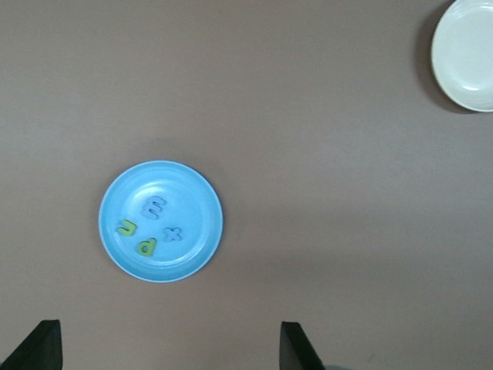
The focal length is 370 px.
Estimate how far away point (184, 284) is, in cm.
63.9
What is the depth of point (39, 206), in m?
0.617
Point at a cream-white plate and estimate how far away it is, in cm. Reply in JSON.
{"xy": [469, 50], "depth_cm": 61.7}
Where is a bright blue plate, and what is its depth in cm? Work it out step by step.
Position in the image: (206, 200)
Endpoints: (98, 221), (223, 221)
Size in the image = 223 - 98 = 125 px
Actual size ≈ 20.1 cm
Depth = focal length * actual size / size in the image = 370 * 20.1 / 125 = 59.5 cm
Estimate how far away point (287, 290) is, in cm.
64.8
